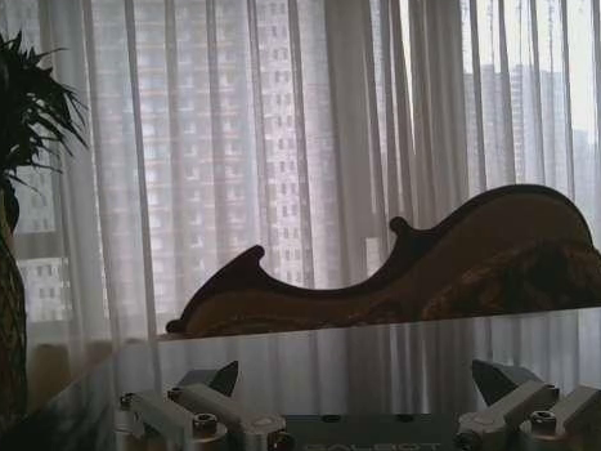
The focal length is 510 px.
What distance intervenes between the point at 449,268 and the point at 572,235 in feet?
1.668

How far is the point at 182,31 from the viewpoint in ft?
8.108

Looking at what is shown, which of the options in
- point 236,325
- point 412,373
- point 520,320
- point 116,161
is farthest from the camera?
point 116,161

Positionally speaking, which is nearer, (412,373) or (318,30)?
(412,373)

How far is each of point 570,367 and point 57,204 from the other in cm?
244.0

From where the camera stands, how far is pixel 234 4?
249.1 centimetres

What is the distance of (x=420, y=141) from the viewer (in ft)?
8.368

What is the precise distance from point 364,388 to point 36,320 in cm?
241.3

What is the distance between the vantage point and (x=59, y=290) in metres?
2.441

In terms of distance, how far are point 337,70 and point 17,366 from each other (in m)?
1.864

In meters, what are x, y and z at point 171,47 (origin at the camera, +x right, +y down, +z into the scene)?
(-0.602, -0.837, 2.466)

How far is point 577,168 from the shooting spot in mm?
2597

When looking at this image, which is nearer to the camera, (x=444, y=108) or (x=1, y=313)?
(x=1, y=313)

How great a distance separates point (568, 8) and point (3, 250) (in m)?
2.819

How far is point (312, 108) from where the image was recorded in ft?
8.215

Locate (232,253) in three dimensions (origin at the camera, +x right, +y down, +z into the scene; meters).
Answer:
(-0.323, 0.134, 2.446)

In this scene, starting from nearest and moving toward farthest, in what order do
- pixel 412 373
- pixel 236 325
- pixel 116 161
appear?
pixel 412 373 < pixel 236 325 < pixel 116 161

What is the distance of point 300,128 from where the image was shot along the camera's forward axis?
2.489 meters

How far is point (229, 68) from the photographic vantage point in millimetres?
2480

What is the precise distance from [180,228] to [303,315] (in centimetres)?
91.6

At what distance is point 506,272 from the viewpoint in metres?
1.690

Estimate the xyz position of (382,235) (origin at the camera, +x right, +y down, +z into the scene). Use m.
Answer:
(0.409, 0.049, 2.498)

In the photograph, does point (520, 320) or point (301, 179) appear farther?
point (301, 179)
